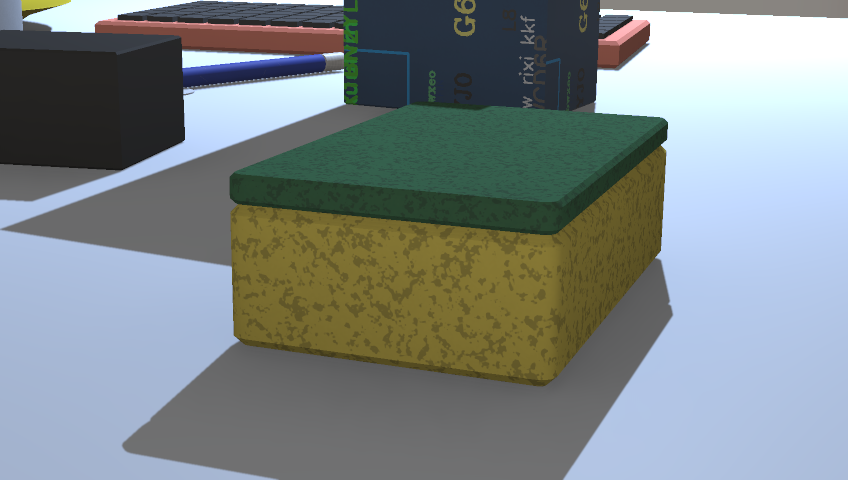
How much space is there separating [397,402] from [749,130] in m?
0.314

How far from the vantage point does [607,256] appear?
277mm

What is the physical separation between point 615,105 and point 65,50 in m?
0.245

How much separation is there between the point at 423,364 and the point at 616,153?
65 millimetres

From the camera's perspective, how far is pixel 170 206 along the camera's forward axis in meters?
0.384

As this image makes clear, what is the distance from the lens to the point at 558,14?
52.9 centimetres

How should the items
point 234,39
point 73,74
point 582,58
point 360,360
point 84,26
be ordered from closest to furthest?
point 360,360
point 73,74
point 582,58
point 234,39
point 84,26

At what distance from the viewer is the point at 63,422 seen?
22.9cm

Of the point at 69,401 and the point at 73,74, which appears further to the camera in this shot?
the point at 73,74

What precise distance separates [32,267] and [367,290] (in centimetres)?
10.8

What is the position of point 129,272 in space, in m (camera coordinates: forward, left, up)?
(0.318, 0.070, -0.008)

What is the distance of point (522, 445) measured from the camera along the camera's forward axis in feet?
0.725

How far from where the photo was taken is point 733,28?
90.5 cm

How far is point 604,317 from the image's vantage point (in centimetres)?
28.0

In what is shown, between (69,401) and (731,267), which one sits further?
(731,267)

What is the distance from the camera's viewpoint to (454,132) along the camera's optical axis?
30.5 cm

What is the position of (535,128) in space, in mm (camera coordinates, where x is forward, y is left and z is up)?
(311, -26, 26)
